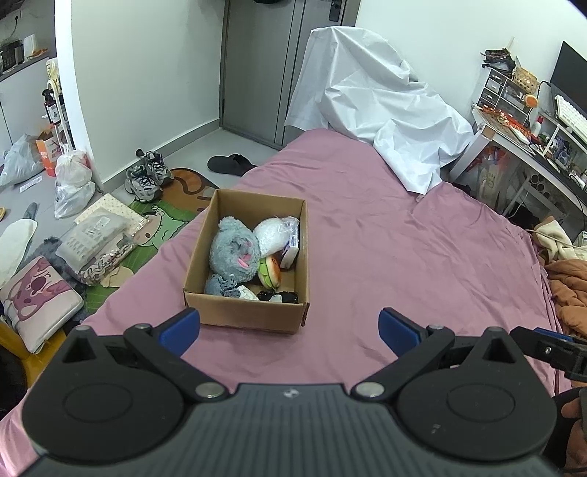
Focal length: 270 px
What is the distance between the camera and the pink bedsheet near (403,257)? -> Close to 506 mm.
What's the depth to pixel (200,99)? -> 1451 mm, roughly.
Range to pixel (285,237)? -> Roughly 424 mm from the viewpoint.
Estimate the true distance between pixel (285,237) and the pink bedsheet near (403,257). -> Close to 248 mm.
Pixel (92,215) is how far from the camera? -> It's about 1019 mm away.
Tell me the distance from the viewpoint to pixel (428,320). -> 416 mm or so.
How far apart, point to point, are pixel (195,261) and pixel (391,158)? -> Estimated: 635 mm.
